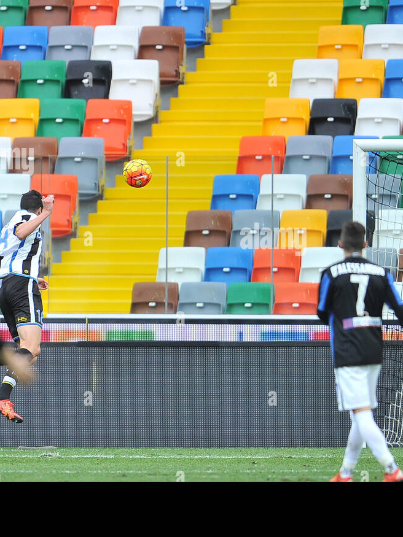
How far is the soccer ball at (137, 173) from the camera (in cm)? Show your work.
Edges: (122, 173), (152, 173)
True size ≈ 30.0 cm
Apparent size = 152 - 122 = 30 px
Focal length ≈ 970 px
Distance = focal length × true size / apparent size = 970 × 30.0 / 30 = 970.0 cm
